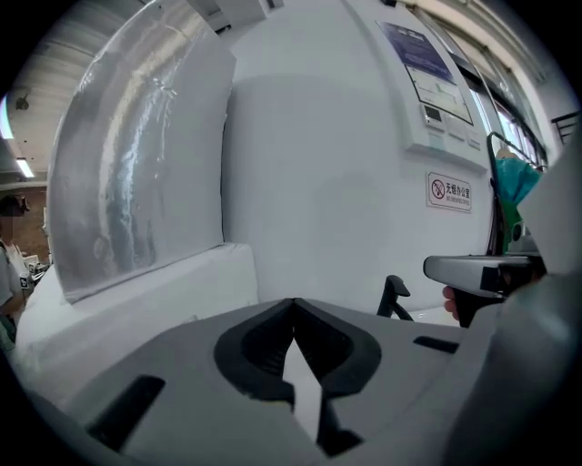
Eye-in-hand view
* **the surface at (182, 277) camera depth (inches):** 7
* **camera range to the surface at (374, 207) (inches):** 14
* **direct distance the surface at (343, 258)–the surface at (386, 182) (inches):** 10
* **the surface at (202, 159) → the surface at (182, 277) length (inches):** 10
* **the surface at (386, 182) z distance from camera (inches):** 14
